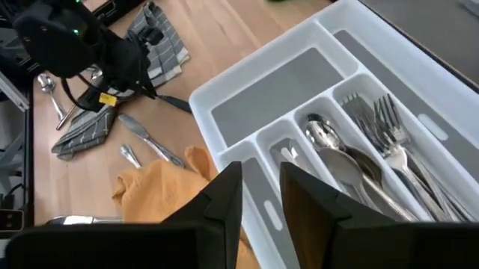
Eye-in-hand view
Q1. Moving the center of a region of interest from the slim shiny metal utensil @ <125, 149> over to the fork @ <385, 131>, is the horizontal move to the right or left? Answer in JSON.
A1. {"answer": "right"}

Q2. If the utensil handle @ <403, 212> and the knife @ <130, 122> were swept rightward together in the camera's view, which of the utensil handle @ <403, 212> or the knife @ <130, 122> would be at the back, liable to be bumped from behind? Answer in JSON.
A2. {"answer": "the knife"}

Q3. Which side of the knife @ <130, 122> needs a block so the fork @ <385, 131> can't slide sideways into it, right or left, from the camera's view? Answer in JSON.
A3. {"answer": "right"}

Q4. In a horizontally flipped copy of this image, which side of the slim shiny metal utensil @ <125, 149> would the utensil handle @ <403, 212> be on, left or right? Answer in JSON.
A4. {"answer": "left"}

